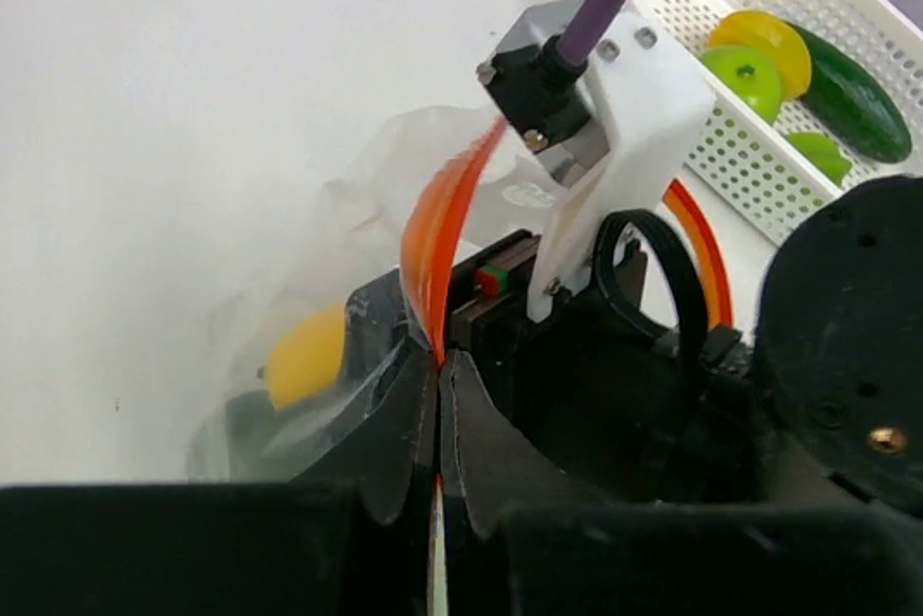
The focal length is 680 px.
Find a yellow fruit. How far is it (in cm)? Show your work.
Location: (756, 30)
Edge pixels: (723, 19), (809, 76)
Size in pixels = √((809 − 723)² + (76 − 19)²) = 103 px
Actual size ≈ 8.6 cm
Distance = focal length × actual size / size in pixels = 680 × 8.6 / 103 = 56.8 cm
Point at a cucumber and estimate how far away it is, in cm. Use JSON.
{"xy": [847, 99], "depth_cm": 56.7}
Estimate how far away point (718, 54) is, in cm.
47.9
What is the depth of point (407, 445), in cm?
9.4
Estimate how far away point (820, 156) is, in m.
0.494
